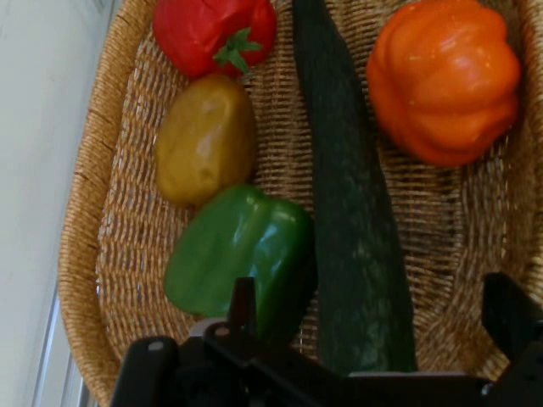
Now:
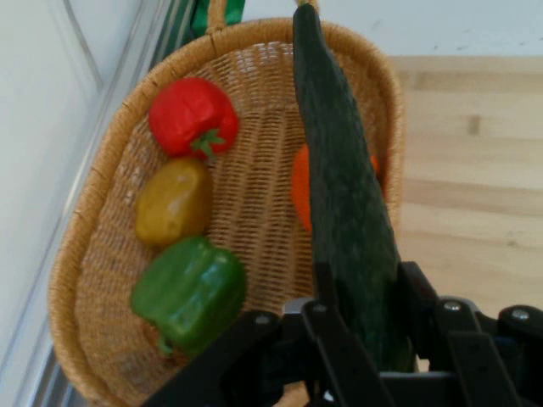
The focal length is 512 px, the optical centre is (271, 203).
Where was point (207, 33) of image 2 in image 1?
out of view
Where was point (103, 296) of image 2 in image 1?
[133, 277]
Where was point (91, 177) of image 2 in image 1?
[90, 122]
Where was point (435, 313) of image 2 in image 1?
on the gripper
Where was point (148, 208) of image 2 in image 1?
[171, 154]
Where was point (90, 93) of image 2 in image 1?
[87, 17]
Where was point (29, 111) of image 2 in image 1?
[10, 49]
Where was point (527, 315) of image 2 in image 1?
out of view
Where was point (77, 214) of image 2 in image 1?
[80, 174]
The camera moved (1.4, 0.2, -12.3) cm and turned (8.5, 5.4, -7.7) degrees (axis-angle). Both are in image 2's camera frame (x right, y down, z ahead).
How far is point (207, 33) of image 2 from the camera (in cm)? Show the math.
In image 1: out of view, so can't triangulate
Estimated depth ≈ 47.9 cm
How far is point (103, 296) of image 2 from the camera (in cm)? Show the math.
In image 1: (133, 277)
Lens distortion: small
Without the rotation = (133, 277) rotated by (-8.5, -5.4, 7.7) degrees = (60, 336)
Parallax in x = 60 - 103 = -43 px
Pixels from centre = 60 - 271 = -211 px
Depth = (focal length × move right - pixels from centre × move ahead) / parallax = (512 × 1.4 - (-211) × (-12.3)) / (-43) = (716.8 - 2595.3) / (-43) = -1878.5 / (-43) = 43.7 cm
